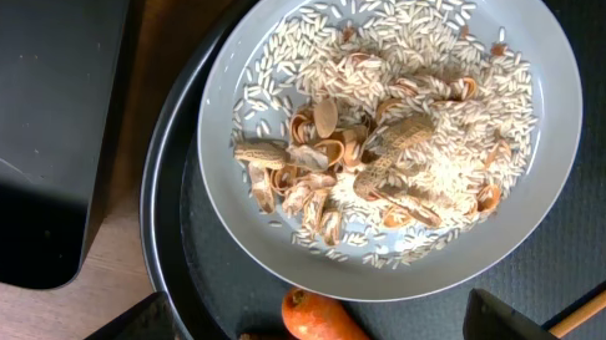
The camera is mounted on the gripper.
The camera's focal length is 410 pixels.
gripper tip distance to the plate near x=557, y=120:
7 inches.
